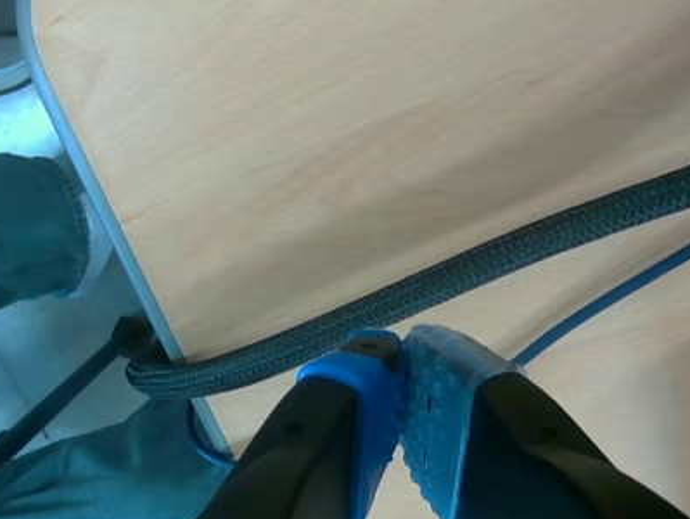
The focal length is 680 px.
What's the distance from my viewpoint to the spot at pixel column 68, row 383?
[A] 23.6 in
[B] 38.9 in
[B]
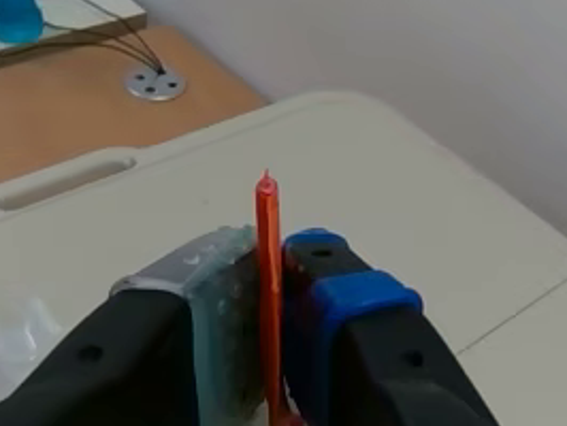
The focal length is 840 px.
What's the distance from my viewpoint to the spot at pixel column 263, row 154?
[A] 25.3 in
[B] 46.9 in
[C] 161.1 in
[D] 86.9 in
[A]
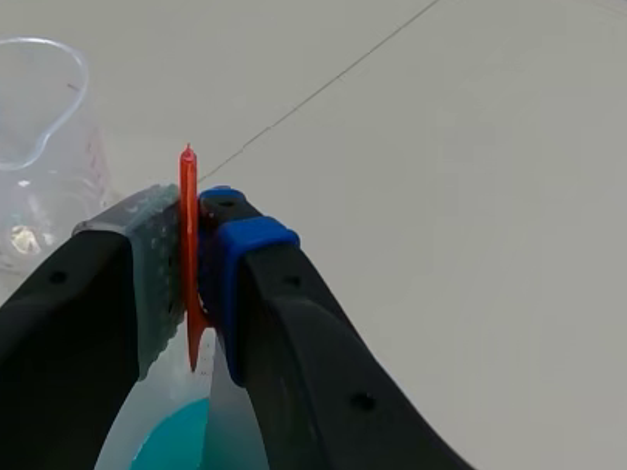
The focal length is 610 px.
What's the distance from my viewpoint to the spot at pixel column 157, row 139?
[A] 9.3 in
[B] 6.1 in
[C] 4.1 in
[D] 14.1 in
[D]
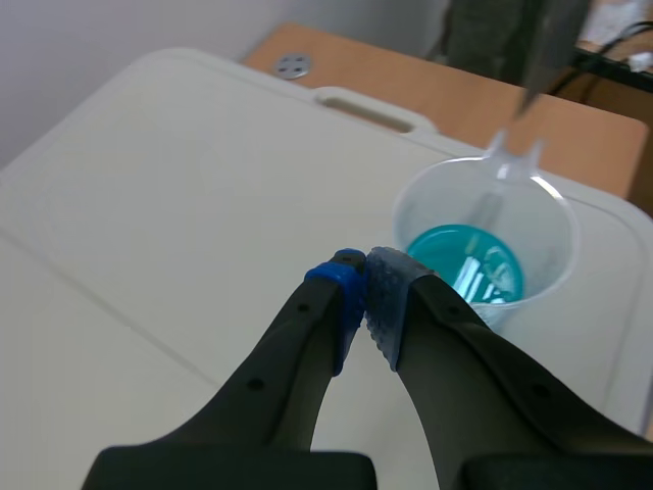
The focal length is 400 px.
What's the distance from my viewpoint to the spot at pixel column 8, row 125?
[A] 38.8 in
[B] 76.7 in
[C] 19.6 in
[C]
